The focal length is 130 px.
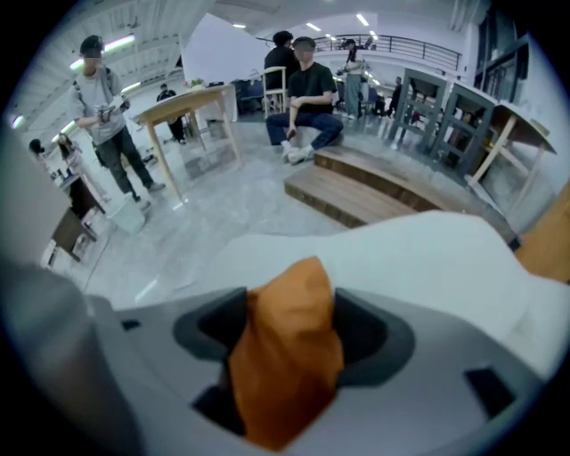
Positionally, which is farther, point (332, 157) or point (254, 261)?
point (332, 157)

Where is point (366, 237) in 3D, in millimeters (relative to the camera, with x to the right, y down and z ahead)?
(74, 13, 116)

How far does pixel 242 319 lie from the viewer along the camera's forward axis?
0.085 metres

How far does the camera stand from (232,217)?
77.6 cm

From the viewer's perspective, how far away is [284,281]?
3.87 inches

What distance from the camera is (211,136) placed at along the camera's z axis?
2.547 metres

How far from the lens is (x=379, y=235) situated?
107 mm

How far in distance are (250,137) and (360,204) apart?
6.234ft

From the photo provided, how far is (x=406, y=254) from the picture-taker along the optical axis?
0.084 m

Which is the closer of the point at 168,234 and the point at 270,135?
the point at 168,234

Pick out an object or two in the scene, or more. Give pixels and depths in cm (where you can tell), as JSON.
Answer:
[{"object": "standing person", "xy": [102, 117]}, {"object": "seated person", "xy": [307, 99], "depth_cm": 92.4}, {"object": "light wooden table", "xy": [191, 108]}]

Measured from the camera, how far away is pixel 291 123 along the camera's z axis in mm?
1128

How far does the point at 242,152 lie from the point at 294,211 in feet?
4.176

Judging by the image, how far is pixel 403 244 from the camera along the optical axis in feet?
0.290

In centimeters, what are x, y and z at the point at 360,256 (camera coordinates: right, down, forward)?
(6.3, 2.9, 10.7)

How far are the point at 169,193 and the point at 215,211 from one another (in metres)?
0.716

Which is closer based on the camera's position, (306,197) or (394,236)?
(394,236)

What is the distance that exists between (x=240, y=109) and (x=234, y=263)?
4.005 m
